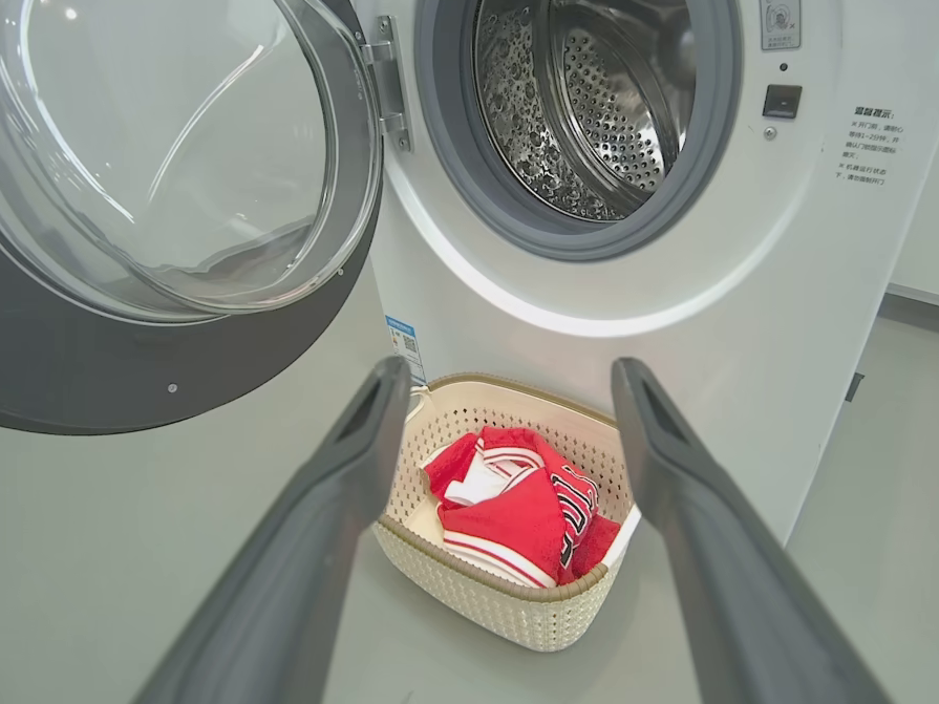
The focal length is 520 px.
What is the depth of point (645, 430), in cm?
9.7
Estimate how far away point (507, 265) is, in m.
0.584
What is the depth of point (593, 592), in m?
0.446
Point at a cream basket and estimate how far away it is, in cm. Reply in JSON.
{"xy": [539, 618], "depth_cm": 45.3}
